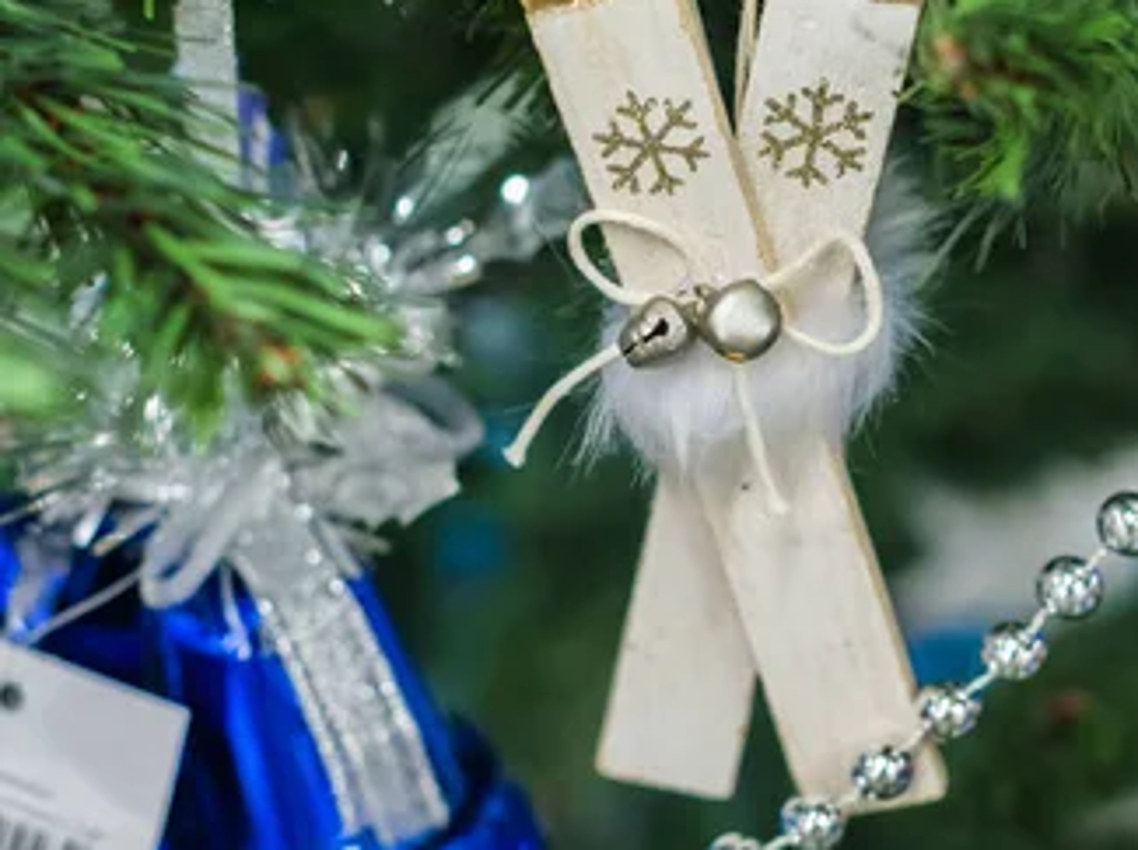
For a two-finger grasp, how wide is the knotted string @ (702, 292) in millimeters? 41
